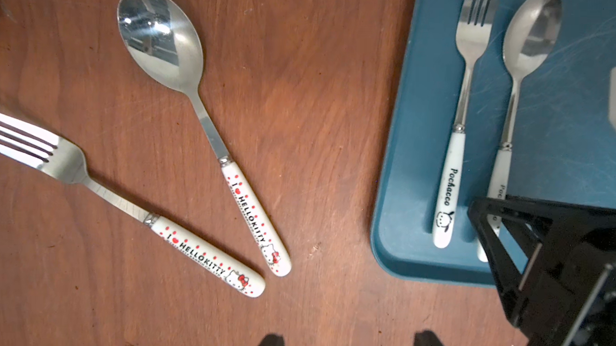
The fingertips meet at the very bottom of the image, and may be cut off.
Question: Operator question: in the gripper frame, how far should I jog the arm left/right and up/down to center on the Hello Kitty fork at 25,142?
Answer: left: 18.3 cm and up: 2.4 cm

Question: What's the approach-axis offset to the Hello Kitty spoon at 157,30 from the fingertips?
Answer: 10.2 cm

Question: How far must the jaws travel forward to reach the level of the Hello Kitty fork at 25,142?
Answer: 9.3 cm

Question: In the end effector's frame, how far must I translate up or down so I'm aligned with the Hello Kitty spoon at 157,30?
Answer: up: 7.7 cm

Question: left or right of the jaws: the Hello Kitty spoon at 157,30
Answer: left

